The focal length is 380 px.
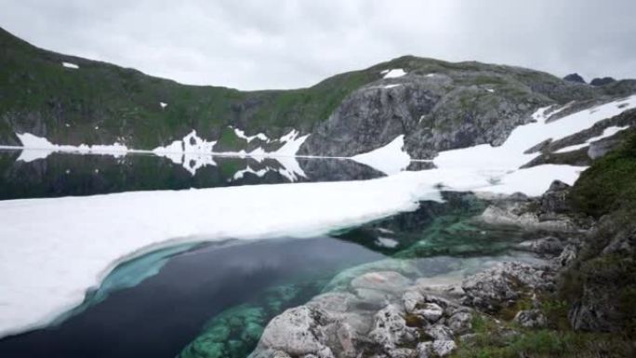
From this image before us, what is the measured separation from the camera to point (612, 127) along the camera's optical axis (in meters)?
58.2

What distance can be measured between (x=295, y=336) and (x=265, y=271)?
8.28 metres

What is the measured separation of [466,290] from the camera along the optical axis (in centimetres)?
1585

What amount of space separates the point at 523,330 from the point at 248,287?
11.6m

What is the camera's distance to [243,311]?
15.7 metres

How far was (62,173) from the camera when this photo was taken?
2645 inches

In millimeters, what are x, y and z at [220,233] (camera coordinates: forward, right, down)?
(25516, -6471, 3654)

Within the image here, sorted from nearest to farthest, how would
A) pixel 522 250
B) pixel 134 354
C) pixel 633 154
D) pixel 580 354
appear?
pixel 580 354
pixel 134 354
pixel 522 250
pixel 633 154

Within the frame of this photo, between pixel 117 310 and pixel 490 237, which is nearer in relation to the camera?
pixel 117 310

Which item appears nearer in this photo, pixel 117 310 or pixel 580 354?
pixel 580 354

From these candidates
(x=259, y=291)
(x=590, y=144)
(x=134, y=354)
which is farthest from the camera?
(x=590, y=144)

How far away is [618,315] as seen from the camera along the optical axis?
9539 mm

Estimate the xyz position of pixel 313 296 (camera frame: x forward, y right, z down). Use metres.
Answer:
(17.14, -0.19, 5.24)

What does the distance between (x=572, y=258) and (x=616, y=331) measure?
9.61 m

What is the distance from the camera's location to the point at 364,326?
13.8 metres

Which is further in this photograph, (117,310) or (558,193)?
(558,193)

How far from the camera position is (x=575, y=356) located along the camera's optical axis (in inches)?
300

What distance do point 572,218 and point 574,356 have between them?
24089 millimetres

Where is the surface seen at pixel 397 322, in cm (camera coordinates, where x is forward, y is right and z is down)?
(1300, 270, 486)

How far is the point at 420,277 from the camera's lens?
62.7 ft

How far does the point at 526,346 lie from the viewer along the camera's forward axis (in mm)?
8703

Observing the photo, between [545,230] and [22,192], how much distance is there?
51.5 metres

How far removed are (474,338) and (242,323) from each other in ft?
27.1
